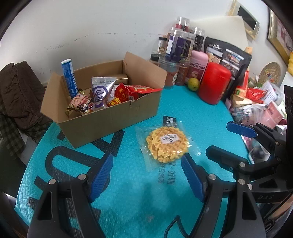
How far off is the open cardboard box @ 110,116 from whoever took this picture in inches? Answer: Approximately 8.2 inches
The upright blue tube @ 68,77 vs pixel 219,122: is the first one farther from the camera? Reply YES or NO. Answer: NO
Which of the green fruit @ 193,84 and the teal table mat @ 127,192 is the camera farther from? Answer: The green fruit
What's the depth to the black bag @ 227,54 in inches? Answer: Approximately 12.0 inches
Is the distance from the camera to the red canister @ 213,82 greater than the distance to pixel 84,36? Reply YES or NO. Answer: NO
